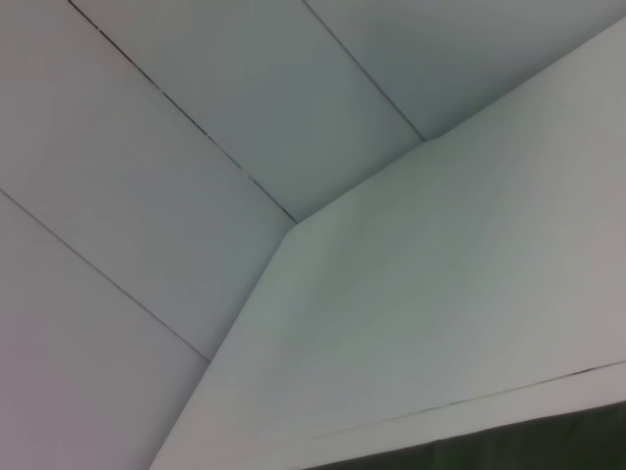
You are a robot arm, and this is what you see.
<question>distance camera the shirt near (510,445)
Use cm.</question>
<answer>about 41 cm</answer>
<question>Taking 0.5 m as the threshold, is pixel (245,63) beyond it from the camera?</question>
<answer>yes</answer>
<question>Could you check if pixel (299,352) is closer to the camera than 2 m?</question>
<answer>yes</answer>
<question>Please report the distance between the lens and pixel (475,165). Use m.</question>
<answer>about 0.80 m</answer>
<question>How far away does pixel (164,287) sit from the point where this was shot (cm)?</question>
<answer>about 107 cm</answer>
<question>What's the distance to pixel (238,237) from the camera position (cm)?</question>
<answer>about 121 cm</answer>
